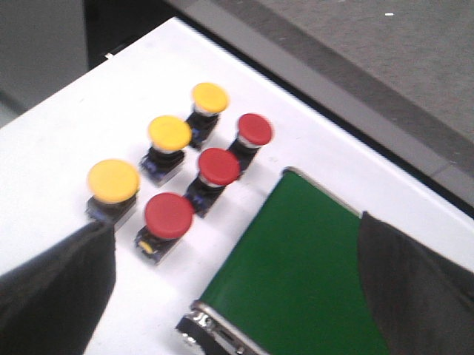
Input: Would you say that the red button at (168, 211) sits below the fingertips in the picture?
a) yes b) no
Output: b
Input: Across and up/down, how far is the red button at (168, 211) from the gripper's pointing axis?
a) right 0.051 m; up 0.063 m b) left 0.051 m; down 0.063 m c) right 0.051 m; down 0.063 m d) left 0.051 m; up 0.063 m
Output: b
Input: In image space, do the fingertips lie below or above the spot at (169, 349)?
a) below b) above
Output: b
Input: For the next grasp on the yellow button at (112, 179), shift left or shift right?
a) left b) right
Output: a
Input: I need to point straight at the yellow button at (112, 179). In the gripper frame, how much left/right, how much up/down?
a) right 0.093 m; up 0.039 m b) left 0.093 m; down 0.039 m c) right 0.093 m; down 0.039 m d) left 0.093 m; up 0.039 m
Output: b
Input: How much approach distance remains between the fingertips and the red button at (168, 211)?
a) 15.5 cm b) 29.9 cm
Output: a
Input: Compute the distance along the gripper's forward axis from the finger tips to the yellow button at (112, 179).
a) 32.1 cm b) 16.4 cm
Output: b
